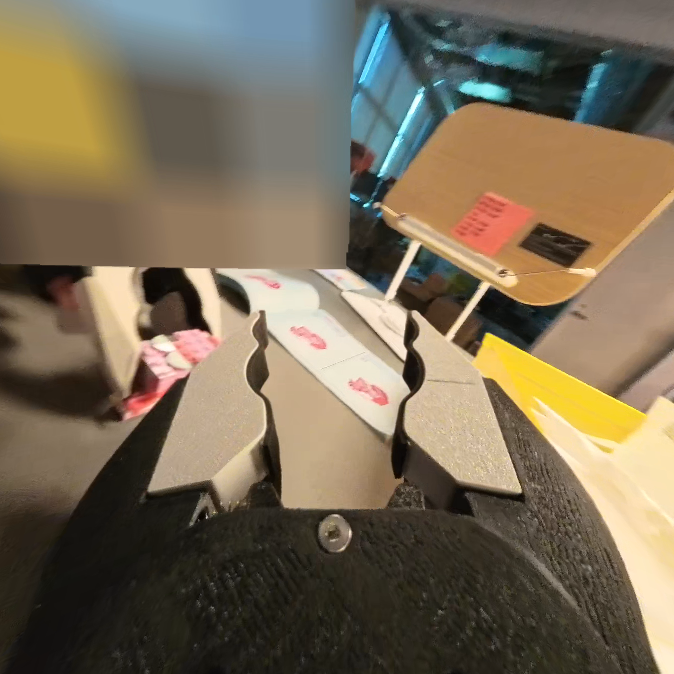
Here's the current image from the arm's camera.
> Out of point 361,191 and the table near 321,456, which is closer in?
table near 321,456
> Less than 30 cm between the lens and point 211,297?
yes
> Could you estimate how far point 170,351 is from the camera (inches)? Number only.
6.5
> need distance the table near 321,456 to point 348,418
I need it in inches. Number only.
2.2
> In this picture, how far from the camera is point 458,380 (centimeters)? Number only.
8.9
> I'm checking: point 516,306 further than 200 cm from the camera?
yes
